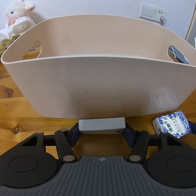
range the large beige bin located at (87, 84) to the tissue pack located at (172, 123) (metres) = 0.147
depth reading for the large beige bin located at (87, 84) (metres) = 0.101
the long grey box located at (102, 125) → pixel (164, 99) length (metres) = 0.089
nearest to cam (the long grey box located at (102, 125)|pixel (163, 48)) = long grey box located at (102, 125)
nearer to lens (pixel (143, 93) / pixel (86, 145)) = pixel (143, 93)
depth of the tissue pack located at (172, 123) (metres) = 0.148
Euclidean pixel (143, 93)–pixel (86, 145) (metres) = 0.103
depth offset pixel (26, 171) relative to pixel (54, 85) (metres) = -0.059
